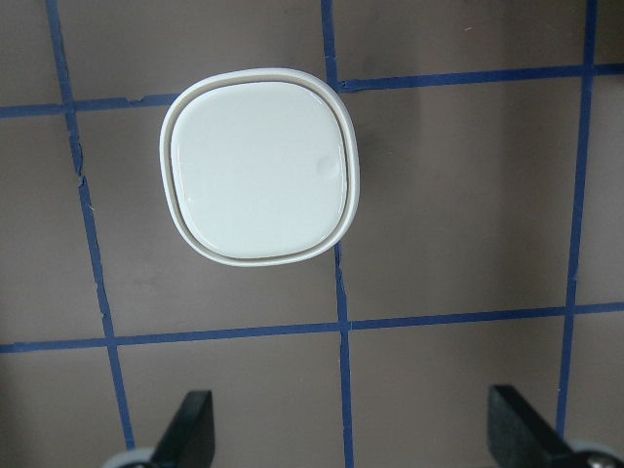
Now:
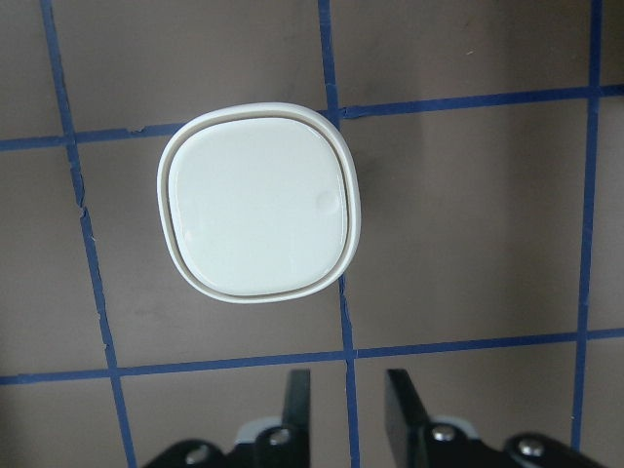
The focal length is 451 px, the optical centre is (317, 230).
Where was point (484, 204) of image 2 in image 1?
[478, 179]
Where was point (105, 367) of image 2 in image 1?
[103, 336]
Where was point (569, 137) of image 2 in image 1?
[563, 115]
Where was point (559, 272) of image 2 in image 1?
[549, 248]
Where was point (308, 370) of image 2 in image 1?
[302, 341]
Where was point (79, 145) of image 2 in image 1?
[78, 114]
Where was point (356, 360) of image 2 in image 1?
[350, 331]
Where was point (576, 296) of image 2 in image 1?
[566, 272]
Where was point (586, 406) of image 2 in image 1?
[572, 379]
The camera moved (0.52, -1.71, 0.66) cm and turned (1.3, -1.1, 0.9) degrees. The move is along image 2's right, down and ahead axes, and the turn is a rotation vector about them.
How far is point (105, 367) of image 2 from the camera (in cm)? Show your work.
In image 1: (103, 336)
Lens distortion: small
Without the rotation = (103, 336) rotated by (-1.3, 1.1, -0.9) degrees = (114, 349)
Shift in y = 349 − 367 = -18 px
Pixels from centre = 349 − 230 = 119 px
Depth = (focal length × move down − pixels from centre × move ahead) ÷ shift = (451 × (-1.71) − 119 × 0.66) ÷ (-18) = (-771.21 − 78.54) ÷ (-18) = -849.75 ÷ (-18) = 47.2 cm
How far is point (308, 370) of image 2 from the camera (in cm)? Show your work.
In image 1: (302, 341)
Lens distortion: small
Without the rotation = (302, 341) rotated by (-1.3, 1.1, -0.9) degrees = (312, 352)
Shift in y = 352 − 370 = -18 px
Pixels from centre = 352 − 230 = 122 px
Depth = (focal length × move down − pixels from centre × move ahead) ÷ shift = (451 × (-1.71) − 122 × 0.66) ÷ (-18) = (-771.21 − 80.52) ÷ (-18) = -851.73 ÷ (-18) = 47.3 cm
